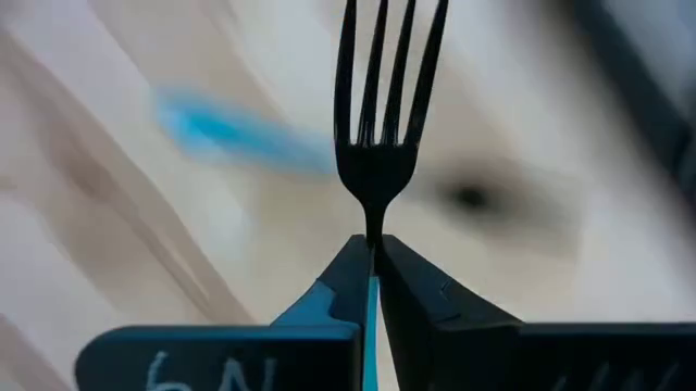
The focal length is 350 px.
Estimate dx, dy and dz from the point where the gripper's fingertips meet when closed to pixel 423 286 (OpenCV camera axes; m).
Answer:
(0.005, 0.001, -0.036)

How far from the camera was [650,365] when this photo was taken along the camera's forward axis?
35 mm

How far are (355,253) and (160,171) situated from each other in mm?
139

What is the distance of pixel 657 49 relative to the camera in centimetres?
18.1

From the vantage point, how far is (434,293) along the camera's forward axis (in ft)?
0.228

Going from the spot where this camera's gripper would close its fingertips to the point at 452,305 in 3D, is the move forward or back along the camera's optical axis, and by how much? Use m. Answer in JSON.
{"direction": "back", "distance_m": 0.045}

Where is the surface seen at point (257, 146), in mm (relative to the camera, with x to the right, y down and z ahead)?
(-46, -24, 185)

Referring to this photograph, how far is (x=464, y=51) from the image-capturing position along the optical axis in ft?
0.608

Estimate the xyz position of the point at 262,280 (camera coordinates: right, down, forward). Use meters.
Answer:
(-0.044, 0.047, 0.189)

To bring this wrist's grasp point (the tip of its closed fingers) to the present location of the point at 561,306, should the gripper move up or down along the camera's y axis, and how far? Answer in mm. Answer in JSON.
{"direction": "down", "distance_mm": 44}

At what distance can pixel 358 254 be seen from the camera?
9.0 cm

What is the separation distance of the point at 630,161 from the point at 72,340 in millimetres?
313

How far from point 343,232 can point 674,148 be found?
0.172 meters

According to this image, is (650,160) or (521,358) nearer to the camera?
(521,358)

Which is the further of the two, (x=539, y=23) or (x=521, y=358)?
(x=539, y=23)

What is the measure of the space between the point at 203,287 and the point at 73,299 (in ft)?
0.229

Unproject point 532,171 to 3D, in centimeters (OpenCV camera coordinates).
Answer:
(9.9, -1.1, 18.8)

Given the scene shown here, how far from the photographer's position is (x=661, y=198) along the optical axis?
0.186 metres

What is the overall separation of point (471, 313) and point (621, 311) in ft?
0.619

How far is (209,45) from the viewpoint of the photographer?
0.183 meters

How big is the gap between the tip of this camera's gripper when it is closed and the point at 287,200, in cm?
8.9

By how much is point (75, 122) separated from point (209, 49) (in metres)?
0.079

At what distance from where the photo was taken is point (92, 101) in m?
0.183

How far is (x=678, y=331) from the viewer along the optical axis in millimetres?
35

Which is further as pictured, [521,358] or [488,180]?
[488,180]
